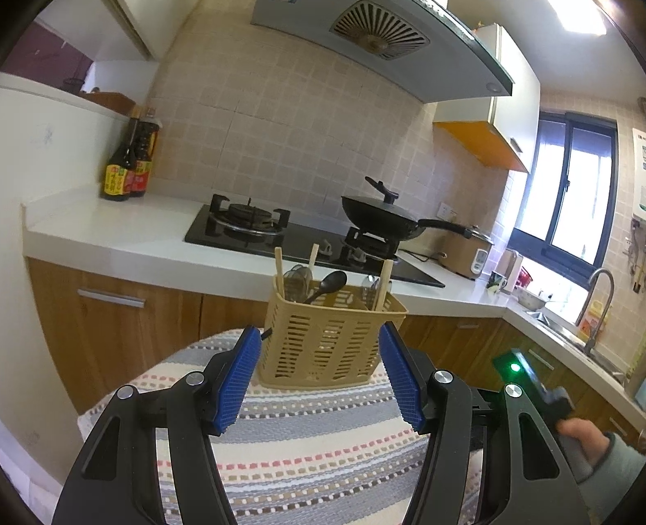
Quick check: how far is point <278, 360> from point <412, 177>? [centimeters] 111.5 centimeters
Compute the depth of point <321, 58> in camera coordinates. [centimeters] 77.7 centimeters
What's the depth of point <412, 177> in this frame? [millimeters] 1138 millimeters
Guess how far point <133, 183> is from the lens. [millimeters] 578 millimeters
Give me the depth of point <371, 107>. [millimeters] 933 millimeters
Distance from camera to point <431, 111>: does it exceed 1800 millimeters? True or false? False
